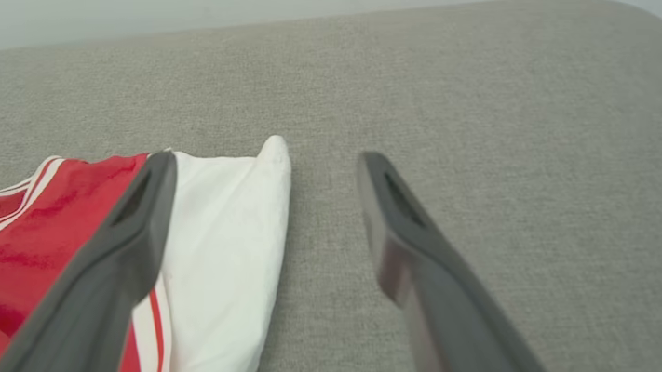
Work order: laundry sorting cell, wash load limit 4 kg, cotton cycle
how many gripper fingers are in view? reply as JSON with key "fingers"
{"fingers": 2}
what's the real distance the spot at (416, 285) to the spot at (629, 161)
I get 0.265 meters.
Please report the distance between the lens and the spot at (506, 181).
It's 0.279 meters away.
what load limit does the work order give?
4 kg
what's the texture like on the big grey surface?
It has a fine, slightly mottled woven fabric texture.
What distance is there between the spot at (394, 227) and the spot at (288, 290)?
My estimate is 0.153 meters.
Estimate the true distance between the spot at (361, 330) and the spot at (506, 181).
My estimate is 0.125 meters.
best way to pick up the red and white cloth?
Pinch a raised fold, lift slowly
